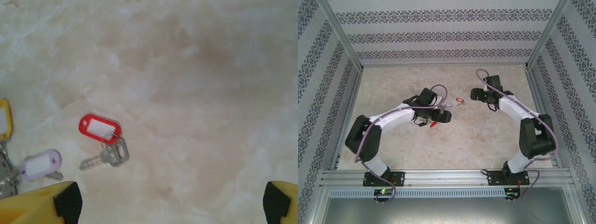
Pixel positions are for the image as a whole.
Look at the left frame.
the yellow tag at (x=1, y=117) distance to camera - 260 millimetres
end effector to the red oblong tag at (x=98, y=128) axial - 124 millimetres
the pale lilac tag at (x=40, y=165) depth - 235 millimetres
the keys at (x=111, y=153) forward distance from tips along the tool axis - 107 millimetres
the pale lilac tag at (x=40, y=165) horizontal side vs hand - Left
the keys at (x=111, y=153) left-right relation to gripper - Left
